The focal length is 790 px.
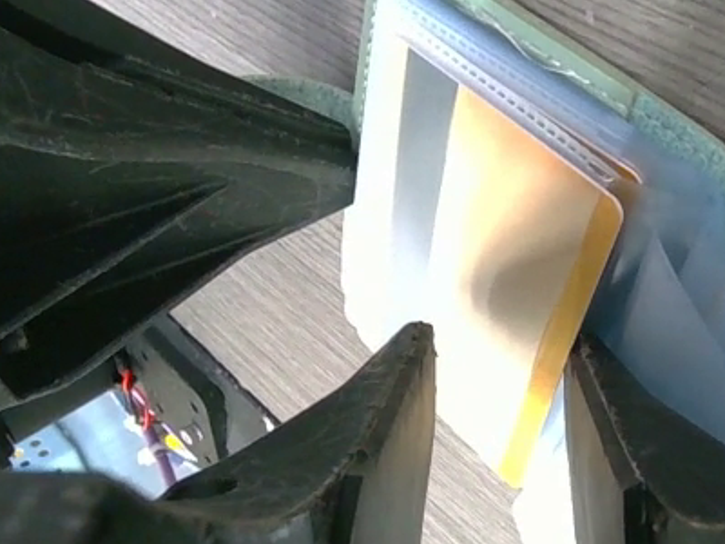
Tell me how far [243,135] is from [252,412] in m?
0.213

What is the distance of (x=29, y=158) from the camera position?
0.125 m

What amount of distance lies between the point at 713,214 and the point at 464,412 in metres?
0.084

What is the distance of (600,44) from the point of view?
0.376ft

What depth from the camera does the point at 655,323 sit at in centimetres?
12.3

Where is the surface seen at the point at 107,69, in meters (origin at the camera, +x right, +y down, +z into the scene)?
(-0.038, -0.031, 0.129)

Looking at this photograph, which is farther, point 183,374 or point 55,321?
point 183,374

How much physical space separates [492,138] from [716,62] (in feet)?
0.135

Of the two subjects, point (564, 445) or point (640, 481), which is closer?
point (640, 481)

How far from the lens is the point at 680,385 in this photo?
0.124m

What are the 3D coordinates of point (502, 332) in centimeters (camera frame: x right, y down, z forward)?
(2.8, 1.2, 15.1)

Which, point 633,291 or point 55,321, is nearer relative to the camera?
point 633,291

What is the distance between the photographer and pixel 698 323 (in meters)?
0.117

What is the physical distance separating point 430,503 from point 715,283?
0.155 metres

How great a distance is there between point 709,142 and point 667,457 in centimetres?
5.0

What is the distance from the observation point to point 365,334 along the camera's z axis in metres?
0.198

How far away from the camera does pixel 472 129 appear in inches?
5.28

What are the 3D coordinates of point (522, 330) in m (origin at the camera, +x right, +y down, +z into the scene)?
(0.031, 0.011, 0.146)

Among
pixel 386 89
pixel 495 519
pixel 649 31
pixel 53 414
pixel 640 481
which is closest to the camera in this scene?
pixel 640 481

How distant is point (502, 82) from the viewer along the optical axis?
126mm

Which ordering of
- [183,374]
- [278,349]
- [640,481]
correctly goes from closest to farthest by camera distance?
[640,481], [278,349], [183,374]

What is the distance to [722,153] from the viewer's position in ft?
0.344

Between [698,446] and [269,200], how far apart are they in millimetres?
101
